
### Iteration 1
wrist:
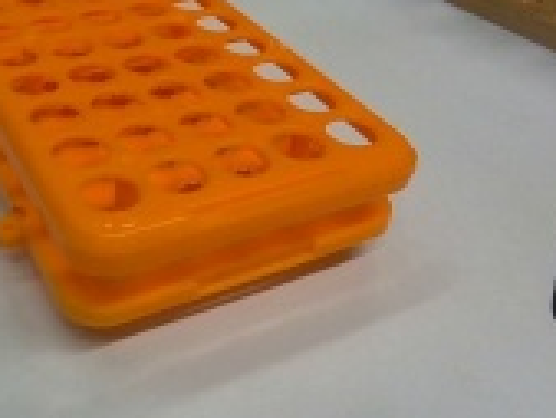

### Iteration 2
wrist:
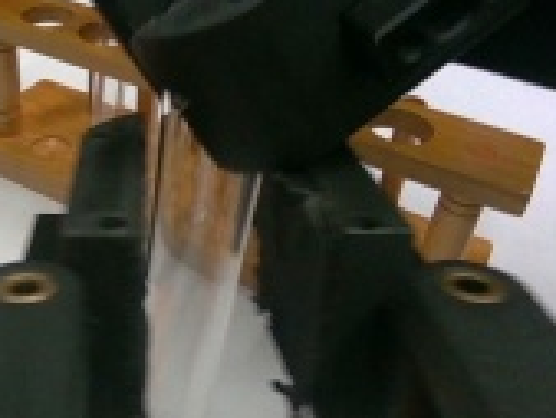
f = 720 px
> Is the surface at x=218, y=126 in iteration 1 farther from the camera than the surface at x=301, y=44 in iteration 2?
yep

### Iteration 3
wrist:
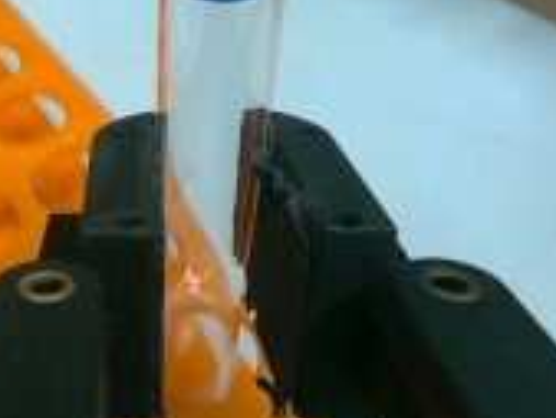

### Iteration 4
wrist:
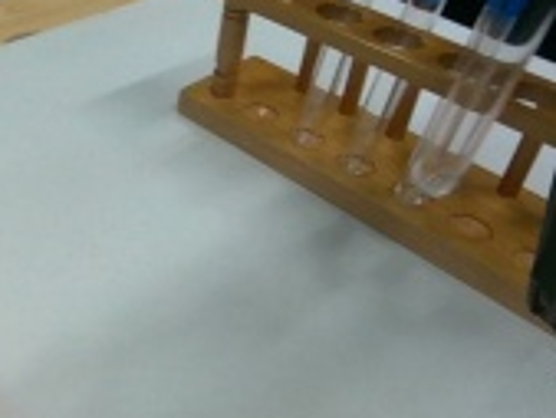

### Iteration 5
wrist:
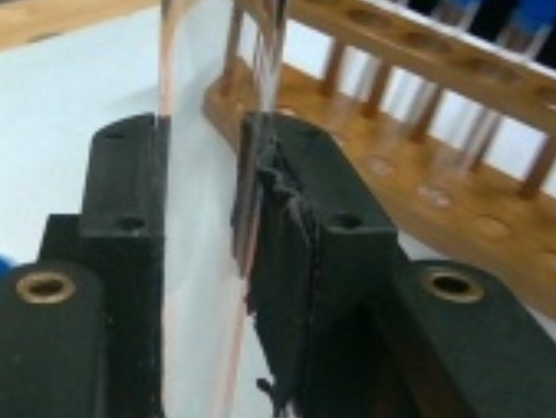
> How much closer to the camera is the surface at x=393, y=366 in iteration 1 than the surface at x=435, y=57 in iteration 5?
8.5 cm
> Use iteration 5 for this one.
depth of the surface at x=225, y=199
~7.9 cm
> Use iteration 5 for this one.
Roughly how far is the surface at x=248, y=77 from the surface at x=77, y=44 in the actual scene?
~41.2 cm
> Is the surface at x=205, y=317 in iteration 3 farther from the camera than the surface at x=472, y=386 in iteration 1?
nope
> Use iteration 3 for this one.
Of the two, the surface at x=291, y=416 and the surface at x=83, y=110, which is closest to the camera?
the surface at x=291, y=416
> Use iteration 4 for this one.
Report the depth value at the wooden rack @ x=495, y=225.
~34.9 cm
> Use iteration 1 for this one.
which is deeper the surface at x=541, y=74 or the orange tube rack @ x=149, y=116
the surface at x=541, y=74
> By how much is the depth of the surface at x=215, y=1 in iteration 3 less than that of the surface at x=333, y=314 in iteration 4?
24.3 cm
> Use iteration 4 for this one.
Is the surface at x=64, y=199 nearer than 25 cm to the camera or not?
nope
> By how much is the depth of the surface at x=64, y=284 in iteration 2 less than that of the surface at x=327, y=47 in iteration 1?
34.3 cm
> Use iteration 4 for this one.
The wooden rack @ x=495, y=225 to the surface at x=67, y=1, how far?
~36.0 cm
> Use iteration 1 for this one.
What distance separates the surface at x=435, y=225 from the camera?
~30.0 cm
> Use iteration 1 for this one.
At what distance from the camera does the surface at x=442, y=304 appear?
~26.6 cm
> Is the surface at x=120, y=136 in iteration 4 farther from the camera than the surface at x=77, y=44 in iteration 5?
nope
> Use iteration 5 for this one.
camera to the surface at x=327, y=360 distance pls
~7.9 cm
